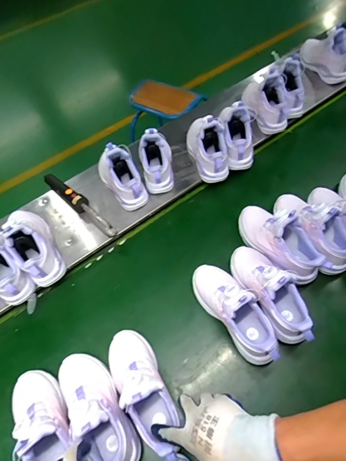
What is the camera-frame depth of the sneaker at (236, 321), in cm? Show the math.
Edges: (199, 266), (276, 360)
Physical span across the line of sight ≈ 23.7 cm
Apparent span = √((276 - 199)² + (360 - 266)²) = 122 px
Focal length ≈ 300 px
Distance = focal length · physical span / apparent span = 300 · 23.7 / 122 = 58.3 cm
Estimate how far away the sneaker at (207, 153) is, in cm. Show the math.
Edges: (201, 117), (212, 183)
Physical span across the line of sight ≈ 17.2 cm
Apparent span = √((212 - 201)² + (183 - 117)²) = 67 px
Distance = focal length · physical span / apparent span = 300 · 17.2 / 67 = 77.0 cm
